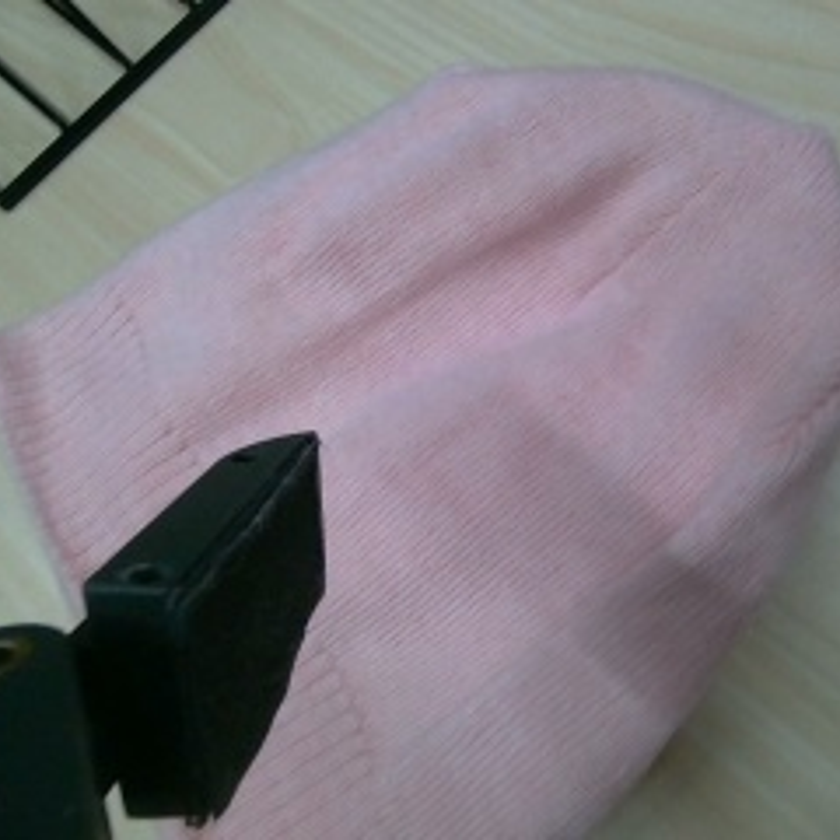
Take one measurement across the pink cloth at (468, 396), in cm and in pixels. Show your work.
Physical size: about 15.6 cm
Endpoints: (330, 146), (661, 743)
Apparent size = sqrt((661 - 330)^2 + (743 - 146)^2) = 683 px
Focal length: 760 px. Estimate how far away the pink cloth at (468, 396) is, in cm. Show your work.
Distance = focal length * physical size / apparent size = 760 * 15.6 / 683 = 17.4 cm
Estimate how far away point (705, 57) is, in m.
0.219
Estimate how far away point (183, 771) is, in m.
0.067
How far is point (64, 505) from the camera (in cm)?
18.6
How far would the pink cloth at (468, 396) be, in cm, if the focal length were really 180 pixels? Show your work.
Distance = focal length * physical size / apparent size = 180 * 15.6 / 683 = 4.1 cm
